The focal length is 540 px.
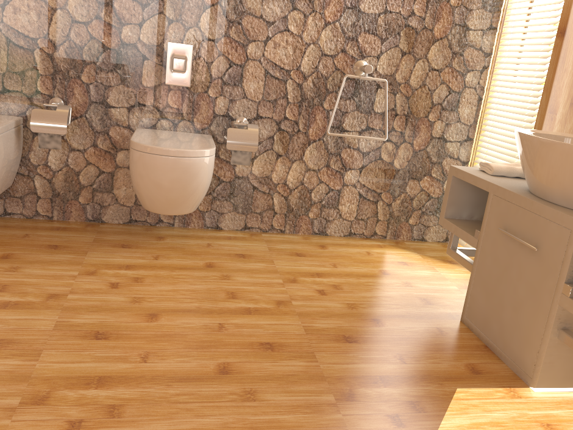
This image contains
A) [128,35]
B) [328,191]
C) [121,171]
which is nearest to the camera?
[128,35]

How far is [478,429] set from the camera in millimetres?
1494

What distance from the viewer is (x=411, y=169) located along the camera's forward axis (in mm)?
2991

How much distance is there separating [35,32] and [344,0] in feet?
4.78

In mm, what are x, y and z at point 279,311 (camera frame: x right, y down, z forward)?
(-27, 366, 2047)

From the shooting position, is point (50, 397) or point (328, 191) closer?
point (50, 397)

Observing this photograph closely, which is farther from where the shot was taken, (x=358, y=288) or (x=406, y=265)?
(x=406, y=265)

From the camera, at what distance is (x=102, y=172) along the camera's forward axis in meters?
2.69

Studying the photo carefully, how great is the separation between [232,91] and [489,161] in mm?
1408

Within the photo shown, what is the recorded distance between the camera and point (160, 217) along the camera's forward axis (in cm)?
281

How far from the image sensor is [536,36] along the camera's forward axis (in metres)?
2.60

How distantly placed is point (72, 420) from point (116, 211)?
1.55m

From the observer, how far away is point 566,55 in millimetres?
2370

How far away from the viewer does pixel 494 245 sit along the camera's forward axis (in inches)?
77.8

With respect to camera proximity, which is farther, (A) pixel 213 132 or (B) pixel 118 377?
(A) pixel 213 132

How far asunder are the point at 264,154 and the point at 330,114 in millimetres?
406

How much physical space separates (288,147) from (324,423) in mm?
1658

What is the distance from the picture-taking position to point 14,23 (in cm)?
243

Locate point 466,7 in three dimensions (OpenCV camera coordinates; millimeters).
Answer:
(935, -1076, 2788)

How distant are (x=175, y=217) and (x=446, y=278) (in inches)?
55.1

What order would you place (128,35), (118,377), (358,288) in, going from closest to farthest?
(118,377), (358,288), (128,35)

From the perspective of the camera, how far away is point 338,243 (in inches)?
116

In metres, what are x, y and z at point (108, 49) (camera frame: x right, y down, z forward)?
(-0.83, -0.78, 2.53)
